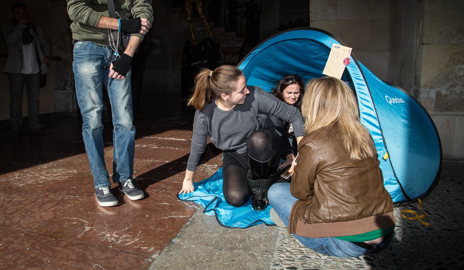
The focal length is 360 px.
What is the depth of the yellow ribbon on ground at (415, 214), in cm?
231.8
